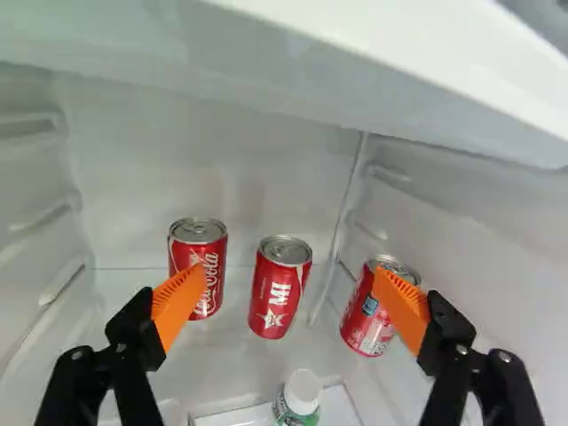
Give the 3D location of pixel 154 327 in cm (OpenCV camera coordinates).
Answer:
(-7.2, 5.6, 11.1)

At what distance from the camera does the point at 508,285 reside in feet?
0.556

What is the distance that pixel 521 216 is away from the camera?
163mm

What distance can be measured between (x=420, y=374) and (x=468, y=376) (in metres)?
0.189

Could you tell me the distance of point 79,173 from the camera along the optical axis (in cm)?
23.8

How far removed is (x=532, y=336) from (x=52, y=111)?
1.525ft

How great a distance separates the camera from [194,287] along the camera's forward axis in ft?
0.515

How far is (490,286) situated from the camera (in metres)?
0.182

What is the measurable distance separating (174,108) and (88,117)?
0.286 feet

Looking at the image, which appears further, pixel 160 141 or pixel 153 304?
pixel 160 141

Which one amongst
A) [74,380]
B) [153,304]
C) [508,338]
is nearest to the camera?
[74,380]

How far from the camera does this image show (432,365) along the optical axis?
4.26 inches

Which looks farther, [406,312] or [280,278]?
[280,278]

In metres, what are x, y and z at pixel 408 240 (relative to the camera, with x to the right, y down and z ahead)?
(0.144, 0.023, 0.262)

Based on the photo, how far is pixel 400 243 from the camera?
0.273 metres

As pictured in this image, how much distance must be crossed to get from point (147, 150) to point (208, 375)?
34.4cm

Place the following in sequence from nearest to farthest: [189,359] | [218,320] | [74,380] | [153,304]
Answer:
1. [74,380]
2. [153,304]
3. [189,359]
4. [218,320]

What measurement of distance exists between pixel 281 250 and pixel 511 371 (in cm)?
16.7

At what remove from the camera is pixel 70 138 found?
0.728 ft

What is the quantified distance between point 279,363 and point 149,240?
0.974ft

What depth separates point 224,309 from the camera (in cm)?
38.7

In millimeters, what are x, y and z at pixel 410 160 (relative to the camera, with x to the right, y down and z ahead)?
(145, -76, 260)

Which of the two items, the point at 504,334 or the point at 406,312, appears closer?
the point at 406,312
